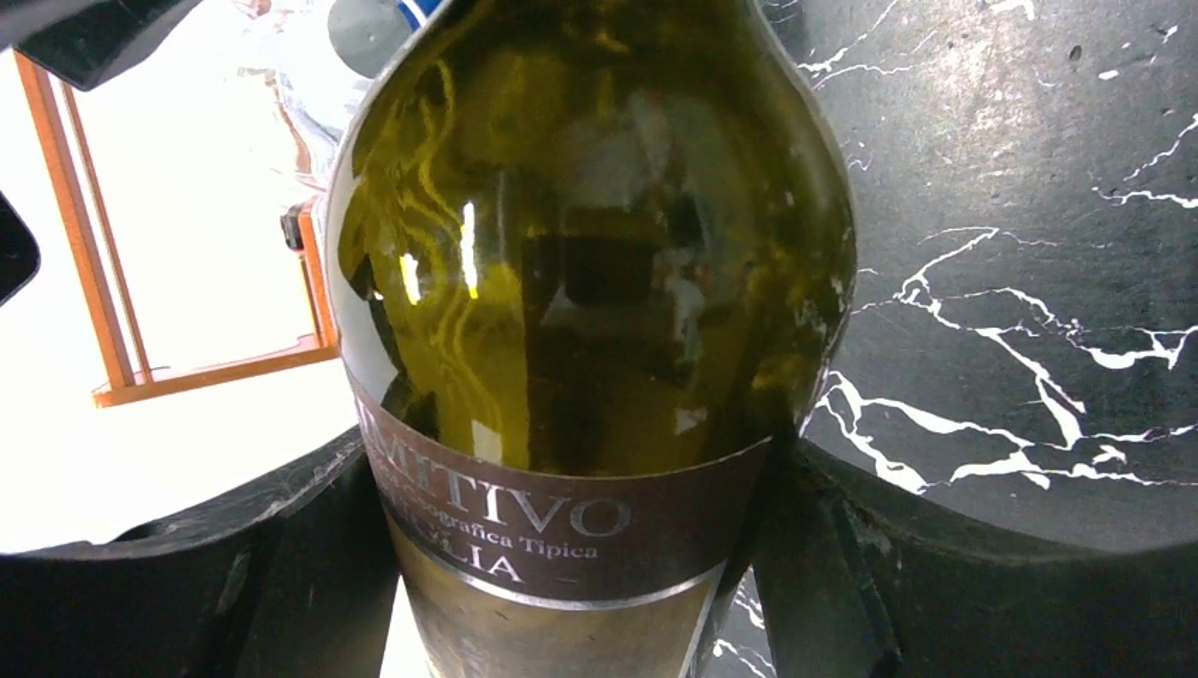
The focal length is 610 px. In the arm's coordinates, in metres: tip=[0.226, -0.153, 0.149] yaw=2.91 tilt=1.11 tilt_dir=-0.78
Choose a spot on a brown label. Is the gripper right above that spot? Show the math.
Brown label: at (567, 543)
Going straight down, the gripper lands at: (917, 320)
Offset right in the picture: about 0.060 m, ignoring height (the point only appears left of the landing spot because of the viewpoint)
Offset up in the picture: about 0.020 m, ignoring height (the point only appears below the landing spot because of the viewpoint)
Picture right, in the arm's axes = (cos(yaw), sin(yaw)) = (cos(2.91), sin(2.91)) = (-0.973, 0.230)
Picture up, in the arm's axes = (-sin(yaw), cos(yaw)) = (-0.230, -0.973)
Move = offset right * picture right + offset up * picture up = 0.060 * (-0.973, 0.230) + 0.020 * (-0.230, -0.973) = (-0.063, -0.006) m
New position = tip + move = (0.226, -0.153) + (-0.063, -0.006) = (0.163, -0.159) m
Length of the move = sqrt((-0.063)^2 + (-0.006)^2) = 0.063 m
Lined up (within 0.02 m)? 0.063 >= 0.02, so no
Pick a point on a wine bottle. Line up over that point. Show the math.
Wine bottle: at (592, 250)
Going straight down, the gripper lands at: (917, 320)
Offset right in the picture: about 0.061 m, ignoring height (the point only appears left of the landing spot because of the viewpoint)
Offset up in the picture: about 0.058 m
Picture right, in the arm's axes = (cos(yaw), sin(yaw)) = (cos(2.91), sin(2.91)) = (-0.973, 0.230)
Picture up, in the arm's axes = (-sin(yaw), cos(yaw)) = (-0.230, -0.973)
Move = offset right * picture right + offset up * picture up = 0.061 * (-0.973, 0.230) + 0.058 * (-0.230, -0.973) = (-0.073, -0.042) m
New position = tip + move = (0.226, -0.153) + (-0.073, -0.042) = (0.153, -0.195) m
Length of the move = sqrt((-0.073)^2 + (-0.042)^2) = 0.084 m
Lined up already (within 0.02 m)? 0.084 >= 0.02, so no
